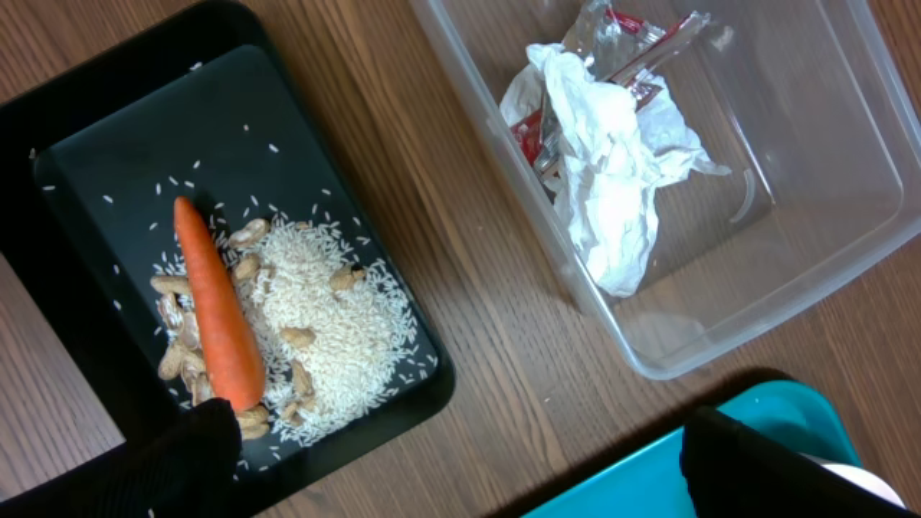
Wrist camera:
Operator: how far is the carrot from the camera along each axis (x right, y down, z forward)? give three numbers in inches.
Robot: [-5.6, 2.0, 11.1]
